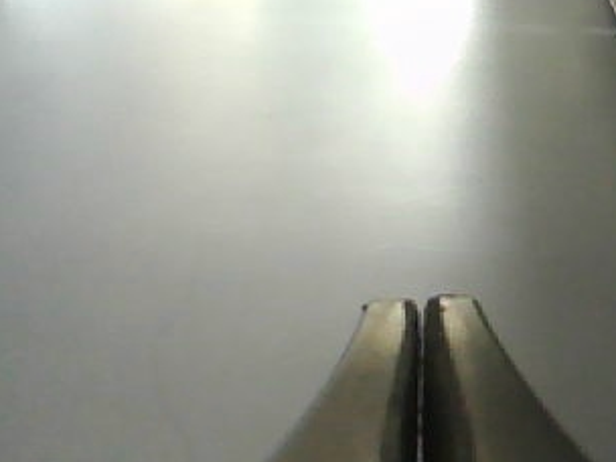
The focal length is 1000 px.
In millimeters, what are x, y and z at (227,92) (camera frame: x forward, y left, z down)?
(2374, 190, -329)

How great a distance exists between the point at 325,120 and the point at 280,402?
2.911 ft

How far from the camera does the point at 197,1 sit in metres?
2.911

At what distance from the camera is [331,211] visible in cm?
190.8

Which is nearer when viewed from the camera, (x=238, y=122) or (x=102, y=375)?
(x=102, y=375)

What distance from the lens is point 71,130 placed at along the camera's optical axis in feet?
7.370

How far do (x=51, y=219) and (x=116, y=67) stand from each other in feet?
2.316

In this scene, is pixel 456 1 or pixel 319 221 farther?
pixel 456 1

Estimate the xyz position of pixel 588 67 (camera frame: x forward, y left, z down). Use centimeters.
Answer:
(237.7, -68.7, -39.8)

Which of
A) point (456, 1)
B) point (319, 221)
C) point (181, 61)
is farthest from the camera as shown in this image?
point (456, 1)

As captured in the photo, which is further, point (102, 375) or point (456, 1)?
point (456, 1)

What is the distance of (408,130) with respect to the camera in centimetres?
215.9

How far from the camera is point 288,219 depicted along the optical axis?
1890 millimetres

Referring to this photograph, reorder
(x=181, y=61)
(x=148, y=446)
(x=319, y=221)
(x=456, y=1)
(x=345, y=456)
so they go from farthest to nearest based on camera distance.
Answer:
(x=456, y=1), (x=181, y=61), (x=319, y=221), (x=148, y=446), (x=345, y=456)

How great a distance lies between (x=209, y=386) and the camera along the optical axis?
5.024 feet

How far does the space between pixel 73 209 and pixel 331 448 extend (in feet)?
6.353

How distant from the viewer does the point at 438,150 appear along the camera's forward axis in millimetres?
2074

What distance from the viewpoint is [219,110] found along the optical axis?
7.526 feet

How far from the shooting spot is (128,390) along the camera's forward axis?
153.5cm

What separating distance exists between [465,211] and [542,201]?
0.152 m

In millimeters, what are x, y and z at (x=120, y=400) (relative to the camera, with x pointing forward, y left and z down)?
(1520, 266, 240)

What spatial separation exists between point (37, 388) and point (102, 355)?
10.3 centimetres

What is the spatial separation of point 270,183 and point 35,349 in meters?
0.577
